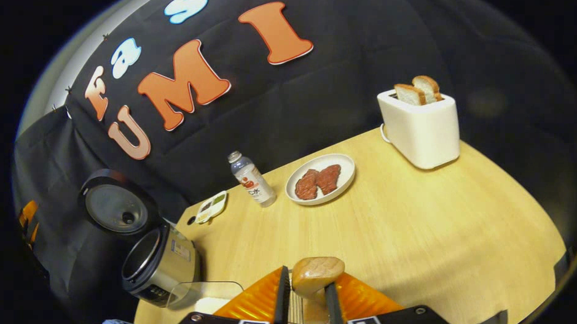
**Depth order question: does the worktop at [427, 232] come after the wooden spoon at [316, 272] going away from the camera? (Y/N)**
Y

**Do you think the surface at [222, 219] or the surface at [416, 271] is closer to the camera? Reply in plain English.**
When the surface at [222, 219] and the surface at [416, 271] are compared by distance to the camera, the closer is the surface at [416, 271].

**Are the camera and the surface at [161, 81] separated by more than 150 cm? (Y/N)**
N

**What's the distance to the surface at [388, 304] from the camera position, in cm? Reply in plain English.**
Along the camera's viewing axis, the surface at [388, 304] is 6.9 cm out.

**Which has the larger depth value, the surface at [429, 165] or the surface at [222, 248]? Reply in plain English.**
From the camera's viewpoint, the farther of the surface at [429, 165] and the surface at [222, 248] is the surface at [222, 248].

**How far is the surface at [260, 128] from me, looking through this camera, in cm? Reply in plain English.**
From where the picture was taken, the surface at [260, 128] is about 71.6 cm away.

